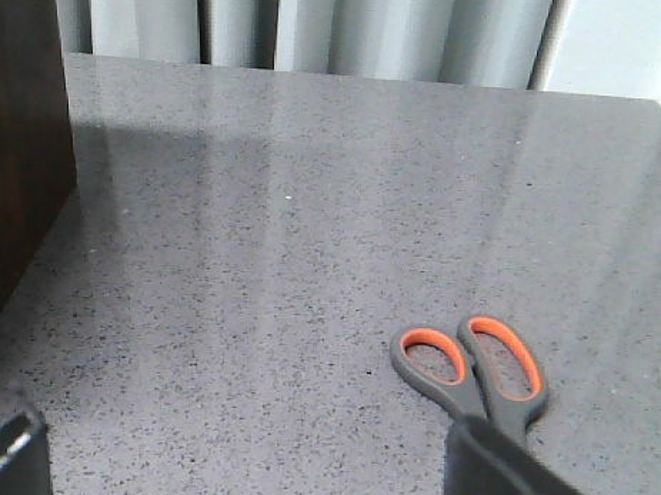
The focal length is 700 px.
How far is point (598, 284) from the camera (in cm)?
45.0
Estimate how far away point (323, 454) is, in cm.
33.4
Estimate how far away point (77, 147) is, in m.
0.563
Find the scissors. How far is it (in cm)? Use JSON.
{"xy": [477, 394], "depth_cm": 35.5}
